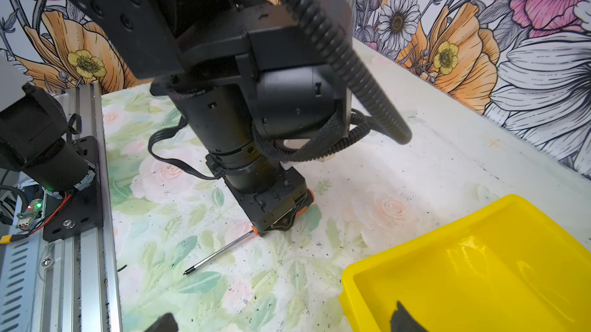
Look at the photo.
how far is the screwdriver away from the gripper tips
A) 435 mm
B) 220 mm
B
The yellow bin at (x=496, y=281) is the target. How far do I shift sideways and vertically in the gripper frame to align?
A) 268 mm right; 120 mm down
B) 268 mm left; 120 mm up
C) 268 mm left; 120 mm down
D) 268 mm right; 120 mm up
A
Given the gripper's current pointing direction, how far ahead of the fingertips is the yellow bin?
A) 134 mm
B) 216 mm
A
